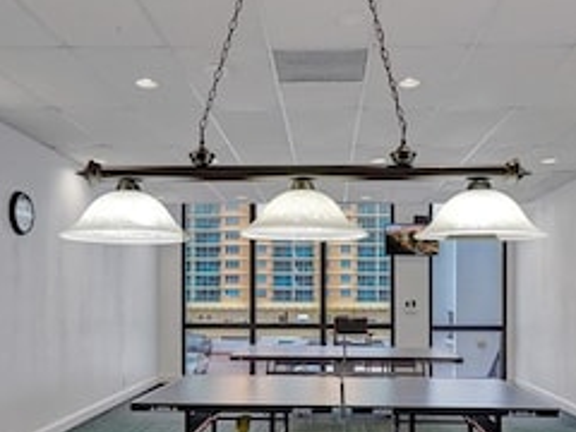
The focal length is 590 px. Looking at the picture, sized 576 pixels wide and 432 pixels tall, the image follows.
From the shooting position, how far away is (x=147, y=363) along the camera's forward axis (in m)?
8.95

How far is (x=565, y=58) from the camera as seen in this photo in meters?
3.70

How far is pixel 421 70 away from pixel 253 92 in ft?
3.80

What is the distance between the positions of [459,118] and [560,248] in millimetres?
3558

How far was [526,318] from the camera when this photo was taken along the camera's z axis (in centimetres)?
853

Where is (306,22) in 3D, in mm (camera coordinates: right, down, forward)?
(111, -965, 3290)

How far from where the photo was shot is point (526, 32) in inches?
132

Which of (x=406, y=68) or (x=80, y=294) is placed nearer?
(x=406, y=68)

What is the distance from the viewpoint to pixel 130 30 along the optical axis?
3.46m

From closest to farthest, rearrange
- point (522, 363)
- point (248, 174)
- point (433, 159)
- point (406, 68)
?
point (248, 174)
point (406, 68)
point (433, 159)
point (522, 363)

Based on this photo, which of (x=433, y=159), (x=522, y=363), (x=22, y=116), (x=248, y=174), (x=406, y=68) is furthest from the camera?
(x=522, y=363)

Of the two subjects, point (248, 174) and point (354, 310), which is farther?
point (354, 310)

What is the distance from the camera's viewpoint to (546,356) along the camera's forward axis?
7682 mm

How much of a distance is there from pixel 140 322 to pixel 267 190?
280 centimetres

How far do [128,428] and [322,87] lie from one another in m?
4.16

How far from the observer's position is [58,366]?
6040 mm

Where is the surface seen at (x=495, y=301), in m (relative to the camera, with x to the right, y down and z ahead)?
(3.45, 1.46, 9.50)

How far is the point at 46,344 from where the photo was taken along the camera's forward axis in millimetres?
5828

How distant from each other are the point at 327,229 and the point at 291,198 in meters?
0.21

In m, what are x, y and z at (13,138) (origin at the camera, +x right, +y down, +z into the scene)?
(-2.36, -0.61, 5.50)

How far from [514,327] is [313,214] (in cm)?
759

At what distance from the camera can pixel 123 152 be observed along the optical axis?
20.4ft

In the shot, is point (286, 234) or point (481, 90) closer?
point (286, 234)
